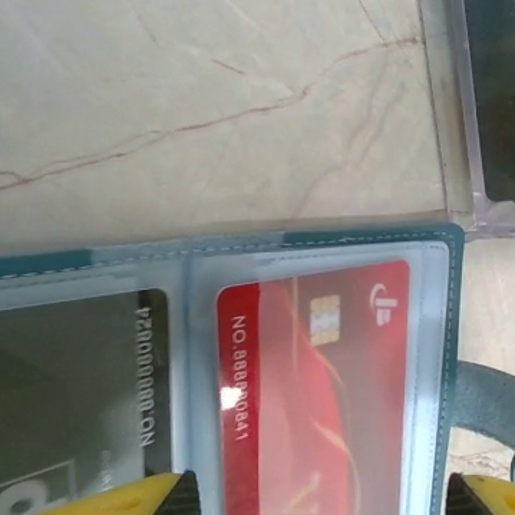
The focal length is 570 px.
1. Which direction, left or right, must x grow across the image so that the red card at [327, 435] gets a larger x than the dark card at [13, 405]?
Right.
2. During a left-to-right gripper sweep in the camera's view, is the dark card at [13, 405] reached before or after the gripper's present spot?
Before.
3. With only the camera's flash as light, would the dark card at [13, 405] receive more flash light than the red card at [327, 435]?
Yes.
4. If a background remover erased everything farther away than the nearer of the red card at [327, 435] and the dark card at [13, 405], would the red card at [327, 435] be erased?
Yes.
